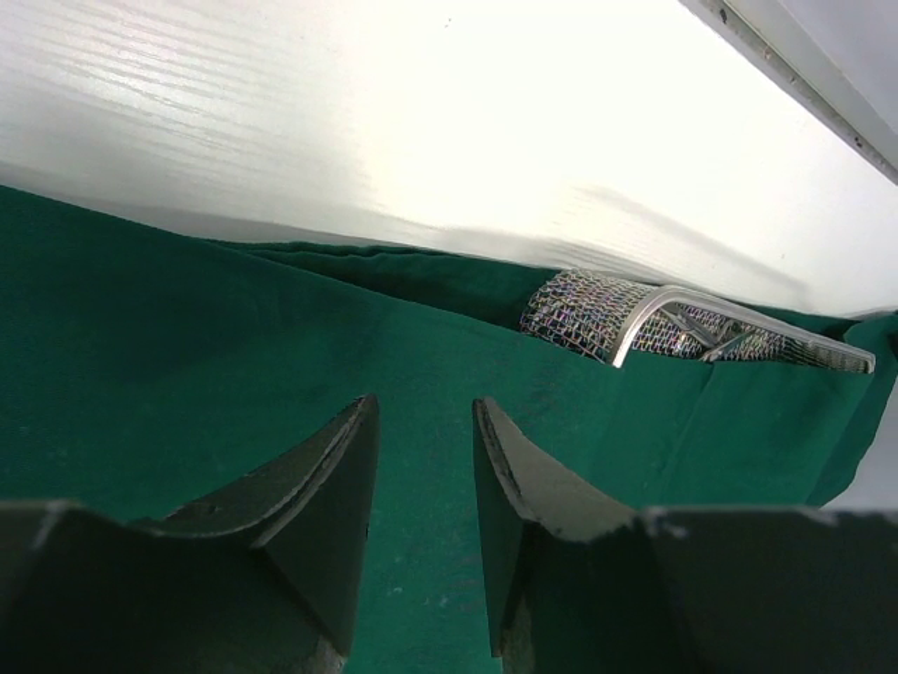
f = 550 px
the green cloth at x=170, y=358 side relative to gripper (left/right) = left
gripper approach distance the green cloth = 15 mm
